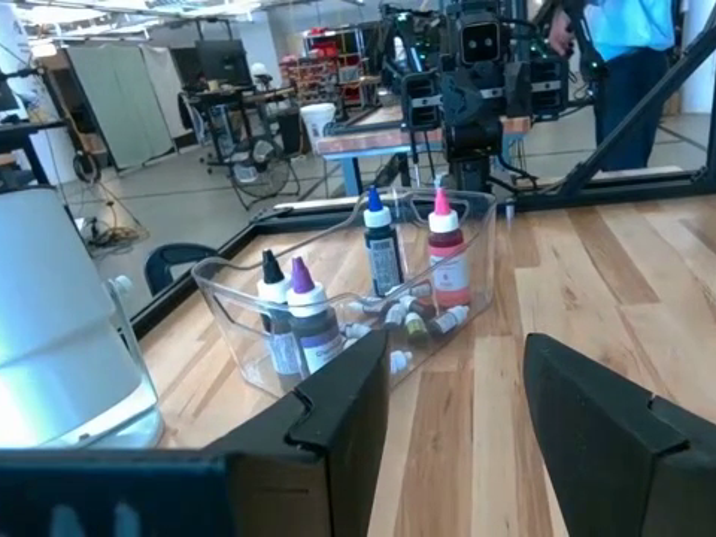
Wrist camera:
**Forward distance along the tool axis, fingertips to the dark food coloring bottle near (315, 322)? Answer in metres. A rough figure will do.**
Approximately 0.23 metres

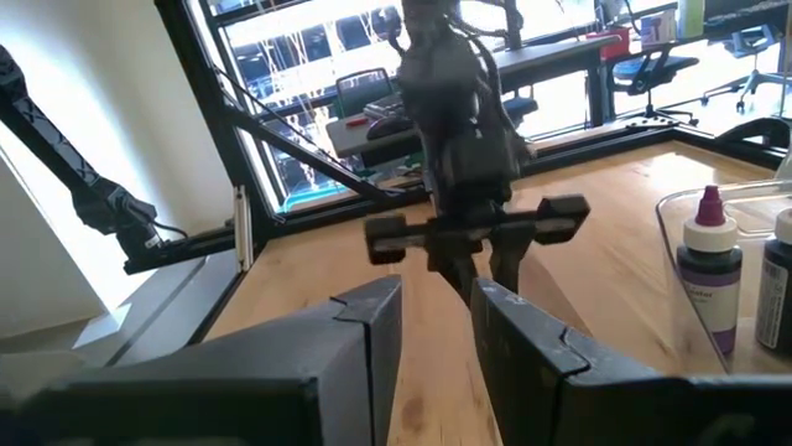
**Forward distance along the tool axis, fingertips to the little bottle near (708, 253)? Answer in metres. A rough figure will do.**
Approximately 0.14 metres

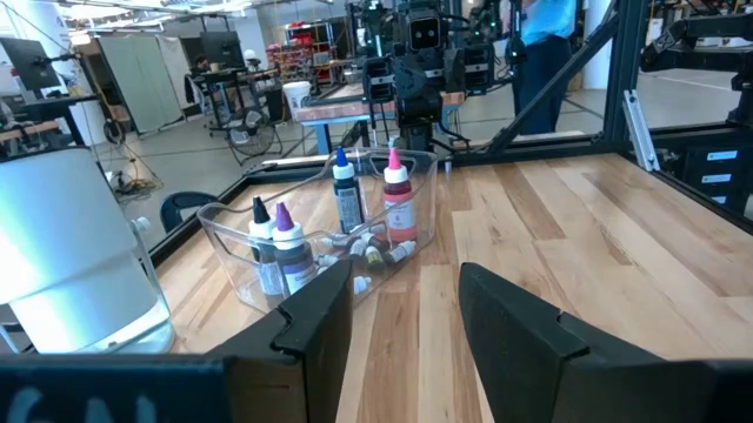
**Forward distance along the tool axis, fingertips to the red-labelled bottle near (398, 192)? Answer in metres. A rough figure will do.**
Approximately 0.35 metres

